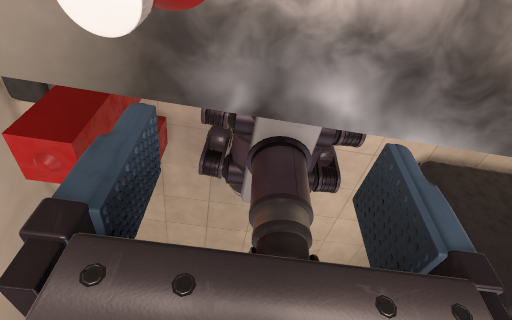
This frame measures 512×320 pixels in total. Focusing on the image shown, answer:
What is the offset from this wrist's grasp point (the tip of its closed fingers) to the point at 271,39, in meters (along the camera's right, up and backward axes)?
(0.014, 0.145, -0.223)

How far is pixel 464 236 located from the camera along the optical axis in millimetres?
90

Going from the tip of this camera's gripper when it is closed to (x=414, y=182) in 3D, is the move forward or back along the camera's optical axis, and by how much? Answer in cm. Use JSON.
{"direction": "back", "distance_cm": 2.5}

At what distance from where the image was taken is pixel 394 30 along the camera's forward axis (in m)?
0.342

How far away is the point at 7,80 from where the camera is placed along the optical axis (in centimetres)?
131.2

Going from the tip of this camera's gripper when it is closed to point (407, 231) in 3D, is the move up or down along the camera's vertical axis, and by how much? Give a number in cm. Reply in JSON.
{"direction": "down", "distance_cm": 2.6}

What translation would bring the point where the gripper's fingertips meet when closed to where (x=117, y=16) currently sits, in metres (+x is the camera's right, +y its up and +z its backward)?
(-0.059, 0.055, 0.017)

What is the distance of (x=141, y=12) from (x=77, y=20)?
0.087ft

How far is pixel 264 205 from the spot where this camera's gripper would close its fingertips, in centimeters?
58.0

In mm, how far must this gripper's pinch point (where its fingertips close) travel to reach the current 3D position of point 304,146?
726

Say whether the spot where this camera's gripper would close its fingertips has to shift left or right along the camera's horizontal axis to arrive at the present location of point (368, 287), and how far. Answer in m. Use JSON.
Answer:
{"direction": "right", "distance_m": 0.020}

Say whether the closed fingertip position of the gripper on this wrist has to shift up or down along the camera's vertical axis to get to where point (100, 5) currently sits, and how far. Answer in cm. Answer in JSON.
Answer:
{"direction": "up", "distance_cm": 5.8}

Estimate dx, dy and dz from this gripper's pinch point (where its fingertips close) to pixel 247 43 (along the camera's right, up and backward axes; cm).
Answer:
(-1.5, 14.2, -22.7)

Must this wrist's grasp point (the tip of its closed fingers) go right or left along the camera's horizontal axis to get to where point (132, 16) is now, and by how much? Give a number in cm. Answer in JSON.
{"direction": "left", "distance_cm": 5.3}

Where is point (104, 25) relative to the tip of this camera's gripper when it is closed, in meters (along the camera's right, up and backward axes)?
(-0.065, 0.053, 0.014)

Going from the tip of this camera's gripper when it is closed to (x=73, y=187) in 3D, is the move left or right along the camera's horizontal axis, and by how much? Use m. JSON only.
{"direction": "left", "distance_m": 0.054}

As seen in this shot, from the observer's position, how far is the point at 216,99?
1.355 ft

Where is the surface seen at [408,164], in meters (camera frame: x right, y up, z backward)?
(0.059, -0.002, -0.113)
